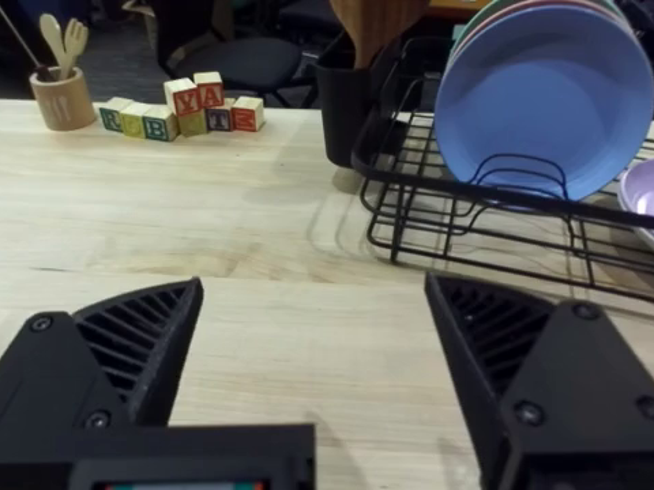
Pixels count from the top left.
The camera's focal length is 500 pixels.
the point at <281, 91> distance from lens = 93.9 inches
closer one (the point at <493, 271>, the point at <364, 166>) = the point at <364, 166>
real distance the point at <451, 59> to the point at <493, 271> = 7.9 inches
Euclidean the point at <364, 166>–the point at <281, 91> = 84.7 inches
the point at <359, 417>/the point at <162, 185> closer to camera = the point at <359, 417>
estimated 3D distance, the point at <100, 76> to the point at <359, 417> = 112.1 inches
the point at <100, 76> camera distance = 104.5 inches
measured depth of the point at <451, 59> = 18.2 inches
